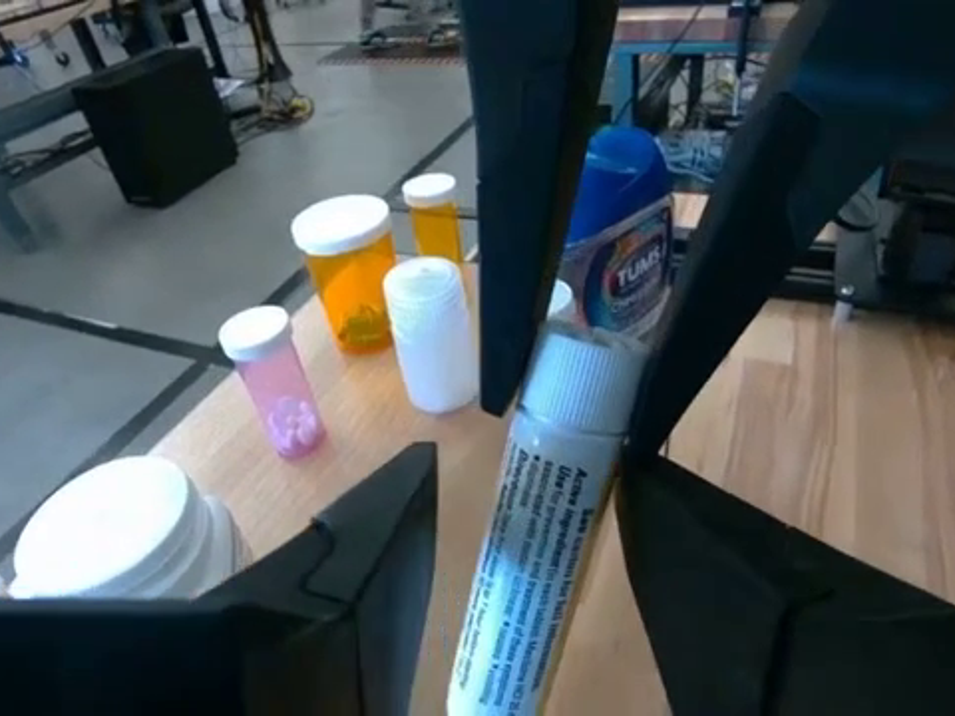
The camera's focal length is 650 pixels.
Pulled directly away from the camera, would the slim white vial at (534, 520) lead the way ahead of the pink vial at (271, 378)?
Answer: No.
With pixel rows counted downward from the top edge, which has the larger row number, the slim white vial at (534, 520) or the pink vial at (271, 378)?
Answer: The slim white vial.
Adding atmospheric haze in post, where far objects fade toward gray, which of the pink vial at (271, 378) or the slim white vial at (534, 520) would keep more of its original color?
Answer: The slim white vial.
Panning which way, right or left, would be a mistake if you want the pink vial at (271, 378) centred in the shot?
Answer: Right.
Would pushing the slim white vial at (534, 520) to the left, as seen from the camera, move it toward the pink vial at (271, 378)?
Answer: Yes.
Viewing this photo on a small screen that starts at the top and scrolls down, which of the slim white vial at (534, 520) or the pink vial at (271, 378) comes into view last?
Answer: The slim white vial.
